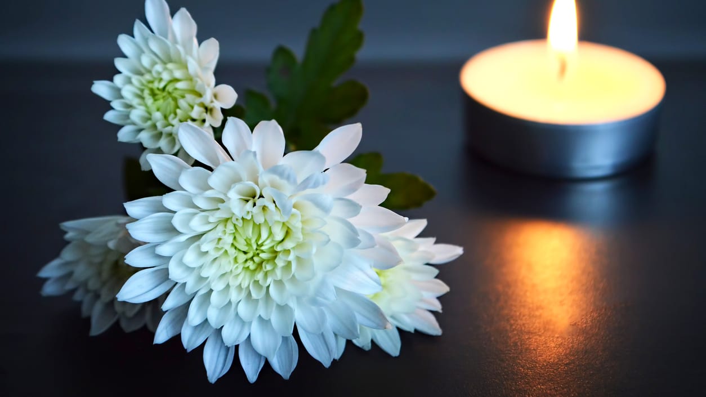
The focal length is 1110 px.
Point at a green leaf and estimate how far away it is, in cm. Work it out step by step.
Pixel: (396, 183)
Edge pixels: (353, 157), (425, 202)
Size in pixels = sqrt((425 - 353)^2 + (202 - 157)^2) = 85 px
Actual size ≈ 1.7 cm
Depth = focal length * actual size / size in pixels = 1110 * 1.7 / 85 = 22.2 cm
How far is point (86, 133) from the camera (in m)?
0.294
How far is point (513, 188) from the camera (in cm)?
25.9
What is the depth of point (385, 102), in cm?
30.7
